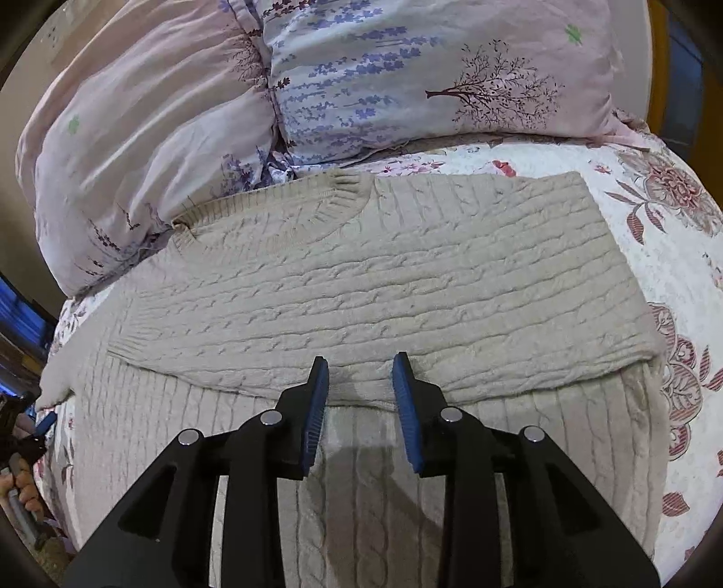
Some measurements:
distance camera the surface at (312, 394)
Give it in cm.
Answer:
Close to 9.0 cm.
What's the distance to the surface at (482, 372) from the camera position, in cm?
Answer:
10.9 cm from the camera.
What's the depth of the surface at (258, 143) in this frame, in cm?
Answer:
20.4 cm or so.
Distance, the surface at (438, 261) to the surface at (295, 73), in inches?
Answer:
About 7.2 in, straight-line.
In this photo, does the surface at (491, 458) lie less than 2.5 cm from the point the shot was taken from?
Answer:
No.
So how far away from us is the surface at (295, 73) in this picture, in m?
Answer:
Around 0.166 m.
